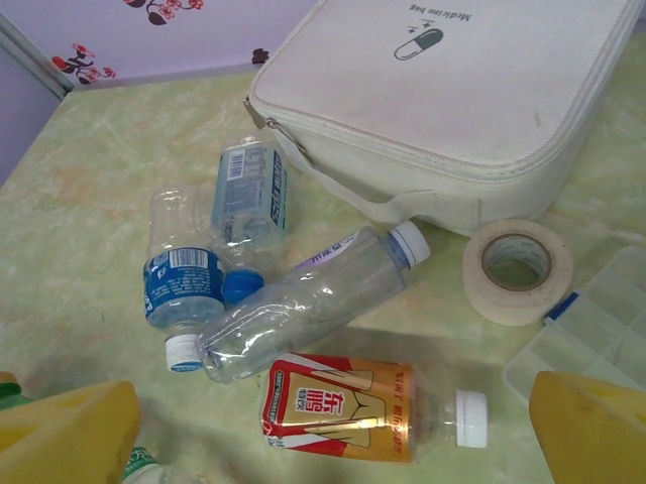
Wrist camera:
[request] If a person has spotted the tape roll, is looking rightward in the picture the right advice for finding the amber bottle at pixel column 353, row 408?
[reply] no
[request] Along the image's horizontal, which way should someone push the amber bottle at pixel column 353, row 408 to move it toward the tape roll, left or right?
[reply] right
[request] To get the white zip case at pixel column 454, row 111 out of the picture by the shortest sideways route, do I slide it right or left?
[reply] right
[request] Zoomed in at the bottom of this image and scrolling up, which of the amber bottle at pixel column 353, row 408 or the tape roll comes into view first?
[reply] the amber bottle
